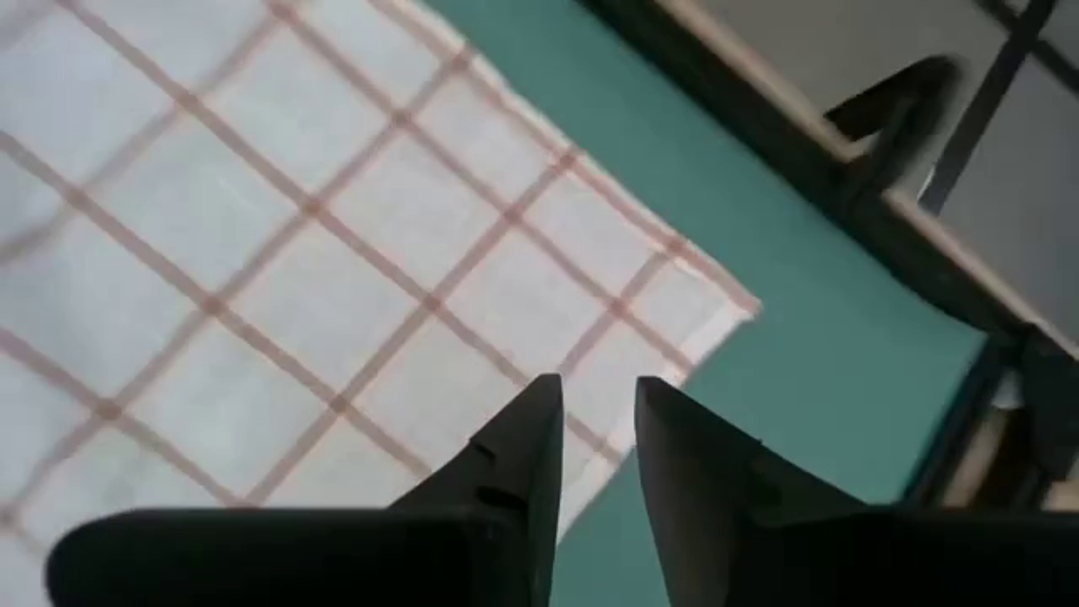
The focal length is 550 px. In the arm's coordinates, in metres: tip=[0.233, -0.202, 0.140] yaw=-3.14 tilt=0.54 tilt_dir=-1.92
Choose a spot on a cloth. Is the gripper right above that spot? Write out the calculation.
Cloth: pixel (321, 245)
Spot straight below the gripper: (505, 392)
Offset right in the picture ≈ -0.083 m
Offset up in the picture ≈ 0.063 m
Picture right, in the arm's axes = (cos(yaw), sin(yaw)) = (cos(-3.14), sin(-3.14)) = (-1.000, -0.002)
Picture up, in the arm's axes = (-sin(yaw), cos(yaw)) = (0.002, -1.000)
Move = offset right × picture right + offset up × picture up = -0.083 × (-1.000, -0.002) + 0.063 × (0.002, -1.000) = (0.083, -0.063) m
Goal = tip + move = (0.233, -0.202) + (0.083, -0.063) = (0.316, -0.265) m
Length of the move = √(0.083² + (-0.063)²) = 0.104 m
Lined up (within 0.02 m)? 0.104 ≥ 0.02, so no
